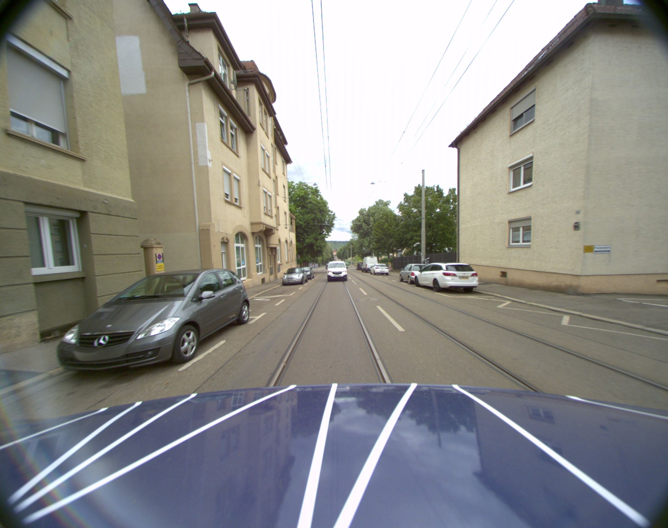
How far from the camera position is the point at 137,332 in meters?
3.53

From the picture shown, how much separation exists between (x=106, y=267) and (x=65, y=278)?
2.50ft

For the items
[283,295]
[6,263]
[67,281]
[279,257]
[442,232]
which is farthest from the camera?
[442,232]

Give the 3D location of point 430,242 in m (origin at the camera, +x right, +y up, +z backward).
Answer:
(16.03, 3.95, -39.38)

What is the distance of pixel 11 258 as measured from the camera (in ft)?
14.2

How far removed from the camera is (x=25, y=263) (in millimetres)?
4577

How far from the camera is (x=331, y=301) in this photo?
1028 cm

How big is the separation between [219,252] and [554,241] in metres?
15.2

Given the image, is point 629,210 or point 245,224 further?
point 245,224

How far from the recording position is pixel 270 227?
1885 centimetres

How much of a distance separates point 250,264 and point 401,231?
28.9 meters

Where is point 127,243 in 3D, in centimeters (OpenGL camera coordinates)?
(-602, 67, -678)

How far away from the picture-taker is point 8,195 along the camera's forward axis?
4.33 m

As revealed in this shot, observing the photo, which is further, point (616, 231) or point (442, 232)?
point (442, 232)

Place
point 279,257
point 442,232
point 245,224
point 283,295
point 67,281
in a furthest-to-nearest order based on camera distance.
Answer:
point 442,232 → point 279,257 → point 245,224 → point 283,295 → point 67,281

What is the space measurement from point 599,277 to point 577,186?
3.37 metres

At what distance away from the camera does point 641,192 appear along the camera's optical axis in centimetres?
825

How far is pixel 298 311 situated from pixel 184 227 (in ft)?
25.0

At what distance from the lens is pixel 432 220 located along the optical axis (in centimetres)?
3494

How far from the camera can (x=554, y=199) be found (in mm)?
9477

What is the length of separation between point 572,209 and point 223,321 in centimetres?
1237

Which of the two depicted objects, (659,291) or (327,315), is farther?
(659,291)

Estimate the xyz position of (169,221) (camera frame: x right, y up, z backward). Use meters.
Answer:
(-8.08, 2.21, -11.48)
